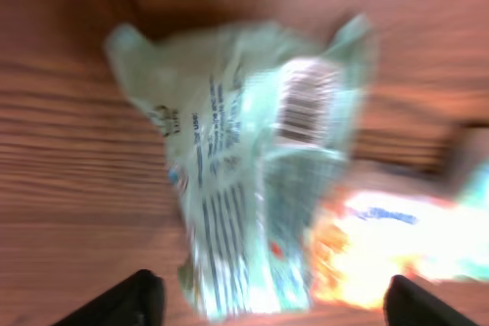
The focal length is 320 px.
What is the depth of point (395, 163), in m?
0.136
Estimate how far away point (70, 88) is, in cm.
10.8
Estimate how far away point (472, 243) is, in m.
0.132
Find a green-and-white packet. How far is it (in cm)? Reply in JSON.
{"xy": [246, 92], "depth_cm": 8.9}
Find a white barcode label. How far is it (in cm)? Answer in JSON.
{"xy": [312, 74], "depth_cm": 8.9}
